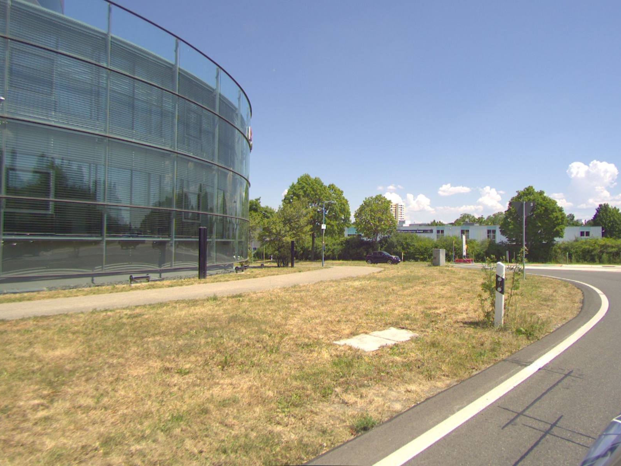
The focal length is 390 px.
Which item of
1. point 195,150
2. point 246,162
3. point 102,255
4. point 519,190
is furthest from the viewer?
point 519,190

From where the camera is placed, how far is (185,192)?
1616 cm

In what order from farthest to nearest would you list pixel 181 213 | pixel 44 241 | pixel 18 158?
1. pixel 181 213
2. pixel 44 241
3. pixel 18 158

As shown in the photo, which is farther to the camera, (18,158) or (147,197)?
(147,197)

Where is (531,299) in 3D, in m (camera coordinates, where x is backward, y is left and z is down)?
(-8.95, -5.18, 1.48)

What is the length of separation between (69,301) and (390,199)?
67770 mm

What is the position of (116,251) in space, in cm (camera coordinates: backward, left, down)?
(-1382, 689, 61)

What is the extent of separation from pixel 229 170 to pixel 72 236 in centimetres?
841

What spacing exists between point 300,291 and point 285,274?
579 centimetres

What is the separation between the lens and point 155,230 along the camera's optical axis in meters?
14.7

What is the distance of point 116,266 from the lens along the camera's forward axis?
13821 mm

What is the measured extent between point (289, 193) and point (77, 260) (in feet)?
166

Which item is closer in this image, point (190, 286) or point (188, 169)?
point (190, 286)

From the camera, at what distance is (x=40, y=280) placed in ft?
39.8

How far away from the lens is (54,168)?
45.6 feet

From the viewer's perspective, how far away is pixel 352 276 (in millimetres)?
14480

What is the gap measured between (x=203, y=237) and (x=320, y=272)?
526 cm

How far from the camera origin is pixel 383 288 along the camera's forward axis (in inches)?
417

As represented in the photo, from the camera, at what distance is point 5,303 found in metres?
8.56

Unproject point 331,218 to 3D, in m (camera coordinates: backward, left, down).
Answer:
(-61.20, -3.39, -2.31)

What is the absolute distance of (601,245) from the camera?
5476 centimetres

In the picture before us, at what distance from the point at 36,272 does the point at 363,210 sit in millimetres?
64171

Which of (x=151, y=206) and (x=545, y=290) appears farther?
(x=151, y=206)
